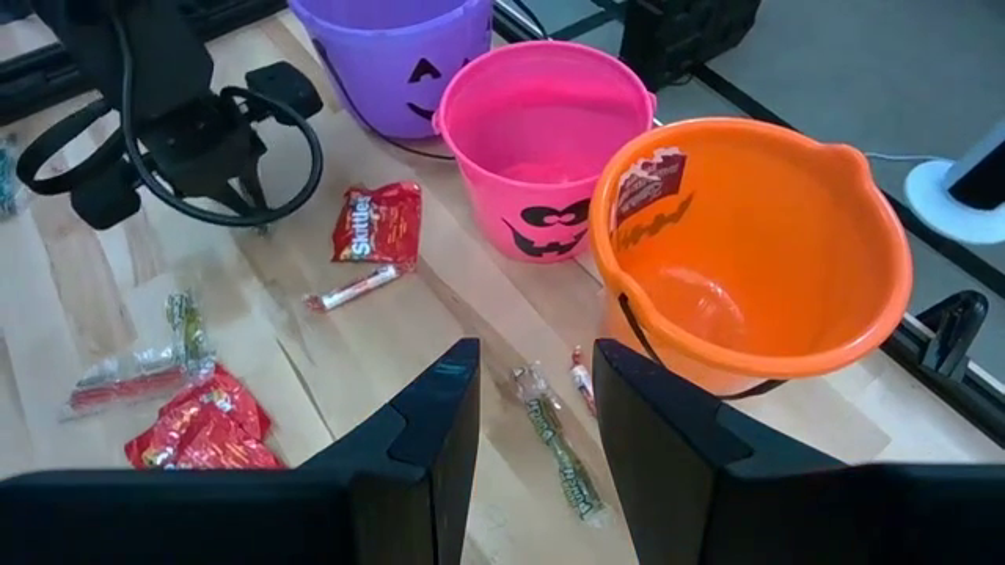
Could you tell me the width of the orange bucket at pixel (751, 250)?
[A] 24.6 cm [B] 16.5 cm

B

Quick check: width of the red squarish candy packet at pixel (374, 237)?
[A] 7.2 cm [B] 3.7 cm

A

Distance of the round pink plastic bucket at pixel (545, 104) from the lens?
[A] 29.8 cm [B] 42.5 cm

B

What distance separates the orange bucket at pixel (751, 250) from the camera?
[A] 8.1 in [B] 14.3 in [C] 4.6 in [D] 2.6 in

B

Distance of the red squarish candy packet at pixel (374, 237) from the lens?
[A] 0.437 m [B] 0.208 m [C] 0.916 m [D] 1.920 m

A

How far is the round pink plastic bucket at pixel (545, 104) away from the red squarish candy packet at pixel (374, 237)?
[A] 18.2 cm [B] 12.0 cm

A

